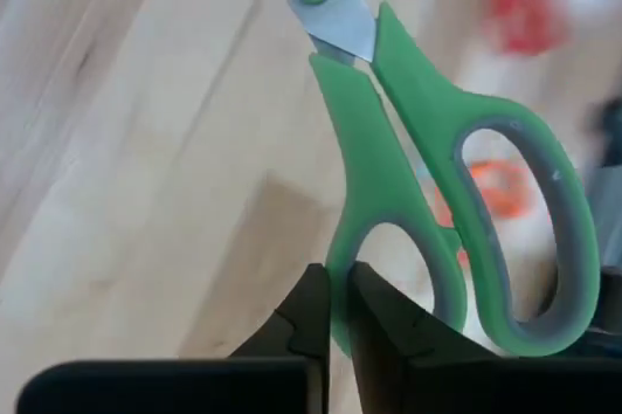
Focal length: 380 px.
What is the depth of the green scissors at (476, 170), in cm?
9.2
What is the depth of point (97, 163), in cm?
17.9
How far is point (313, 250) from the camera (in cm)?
22.2
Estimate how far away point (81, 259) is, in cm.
18.1
